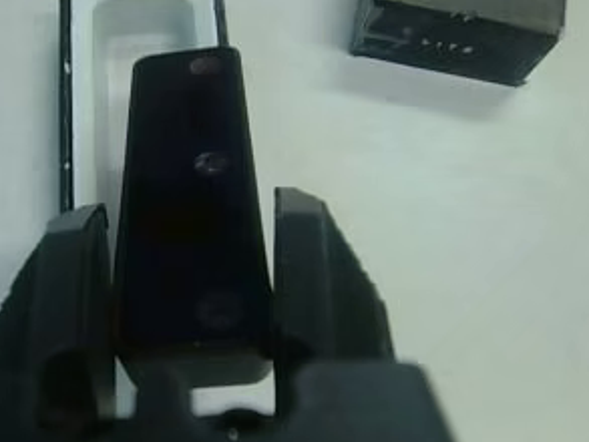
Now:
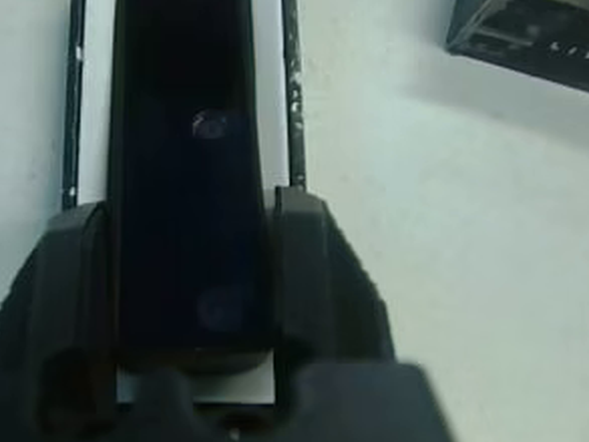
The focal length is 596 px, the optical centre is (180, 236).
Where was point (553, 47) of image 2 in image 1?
[425, 42]
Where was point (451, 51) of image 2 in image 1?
[353, 53]
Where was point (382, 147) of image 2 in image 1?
[303, 130]
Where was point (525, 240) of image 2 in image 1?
[418, 192]
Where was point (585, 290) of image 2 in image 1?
[469, 227]
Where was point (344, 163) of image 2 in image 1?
[274, 144]
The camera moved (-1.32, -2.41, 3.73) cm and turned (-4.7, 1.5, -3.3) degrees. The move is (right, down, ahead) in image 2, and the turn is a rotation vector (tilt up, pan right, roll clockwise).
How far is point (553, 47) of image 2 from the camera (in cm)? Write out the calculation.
Same point in image 1: (425, 42)
Lens distortion: small
With the camera's turn undone = (425, 42) rotated by (4.7, -1.5, 3.3) degrees = (426, 3)
Shift in x = 426 − 553 = -127 px
Pixels from centre = 426 − 180 = 246 px
Depth = (focal length × move right − pixels from centre × move ahead) ÷ shift = (596 × (-1.32) − 246 × 3.73) ÷ (-127) = (-786.72 − 917.58) ÷ (-127) = -1704.3 ÷ (-127) = 13.4 cm
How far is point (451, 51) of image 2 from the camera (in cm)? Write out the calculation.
Same point in image 1: (353, 53)
Lens distortion: small
With the camera's turn undone = (353, 53) rotated by (4.7, -1.5, 3.3) degrees = (353, 10)
Shift in x = 353 − 451 = -98 px
Pixels from centre = 353 − 180 = 173 px
Depth = (focal length × move right − pixels from centre × move ahead) ÷ shift = (596 × (-1.32) − 173 × 3.73) ÷ (-98) = (-786.72 − 645.29) ÷ (-98) = -1432.01 ÷ (-98) = 14.6 cm
